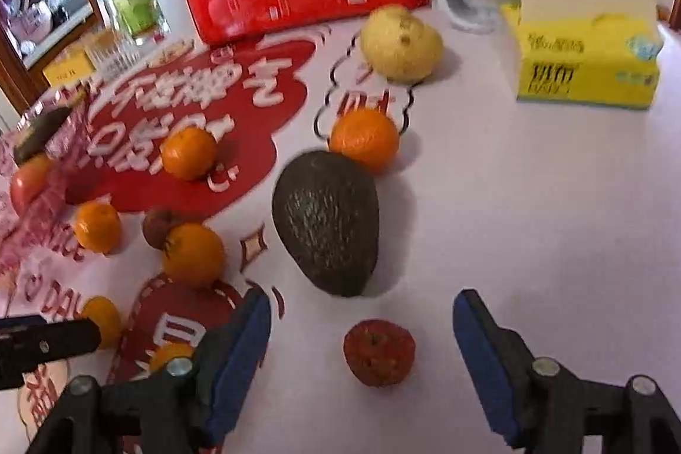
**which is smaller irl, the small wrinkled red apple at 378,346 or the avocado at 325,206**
the small wrinkled red apple

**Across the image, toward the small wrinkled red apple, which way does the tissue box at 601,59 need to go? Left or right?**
left

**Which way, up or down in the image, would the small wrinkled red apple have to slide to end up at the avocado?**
up

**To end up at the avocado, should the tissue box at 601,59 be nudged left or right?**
left

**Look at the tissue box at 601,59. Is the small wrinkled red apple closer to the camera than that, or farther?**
closer

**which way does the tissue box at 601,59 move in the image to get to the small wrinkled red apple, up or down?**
down

